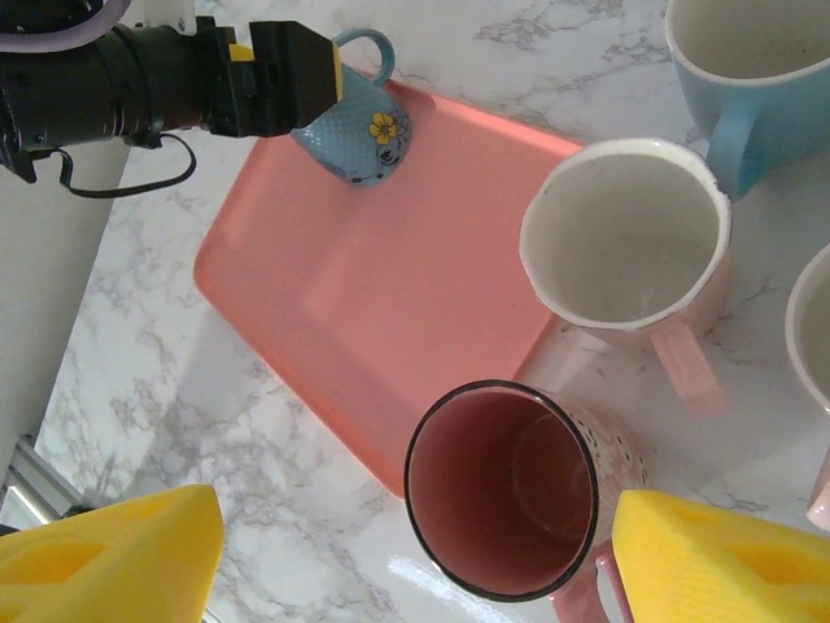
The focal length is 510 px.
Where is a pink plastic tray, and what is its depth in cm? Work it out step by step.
Location: (384, 295)
Edge pixels: (278, 372), (515, 123)
Size in the image = √((515 − 278)² + (372 − 123)²) = 344 px
Actual size ≈ 28.5 cm
Distance = focal length × actual size ÷ size in the image = 510 × 28.5 ÷ 344 = 42.3 cm
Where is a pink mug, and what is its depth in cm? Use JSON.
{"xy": [627, 227], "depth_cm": 27.3}
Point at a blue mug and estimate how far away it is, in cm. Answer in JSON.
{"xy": [358, 139], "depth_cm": 39.7}
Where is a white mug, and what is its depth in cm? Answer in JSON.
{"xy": [808, 308], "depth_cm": 18.2}
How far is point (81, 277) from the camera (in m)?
0.745
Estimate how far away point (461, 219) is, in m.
0.384
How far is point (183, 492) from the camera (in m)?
0.085
